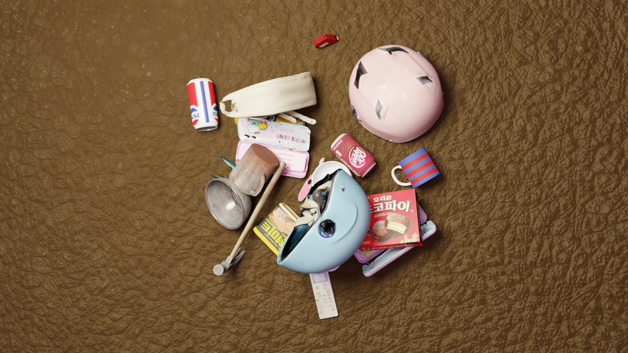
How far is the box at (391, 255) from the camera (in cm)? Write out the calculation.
Edges: (362, 272), (431, 221)
Physical size ≈ 21.5 cm
Size in the image = sqrt((431 - 362)^2 + (272 - 221)^2) = 86 px
Focal length ≈ 450 px
Distance from the camera = focal length * physical size / size in the image = 450 * 21.5 / 86 = 112.5 cm
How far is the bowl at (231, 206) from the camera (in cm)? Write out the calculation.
Edges: (206, 185), (246, 219)
Physical size ≈ 14.1 cm
Size in the image = sqrt((246 - 206)^2 + (219 - 185)^2) = 52 px
Distance from the camera = focal length * physical size / size in the image = 450 * 14.1 / 52 = 122.0 cm
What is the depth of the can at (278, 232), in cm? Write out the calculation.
Edges: (264, 243), (295, 213)
Physical size ≈ 11.4 cm
Size in the image = sqrt((295 - 264)^2 + (243 - 213)^2) = 43 px
Distance from the camera = focal length * physical size / size in the image = 450 * 11.4 / 43 = 119.3 cm
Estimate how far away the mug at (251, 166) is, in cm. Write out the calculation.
Edges: (269, 149), (239, 190)
Physical size ≈ 12.9 cm
Size in the image = sqrt((269 - 239)^2 + (190 - 149)^2) = 51 px
Distance from the camera = focal length * physical size / size in the image = 450 * 12.9 / 51 = 113.8 cm
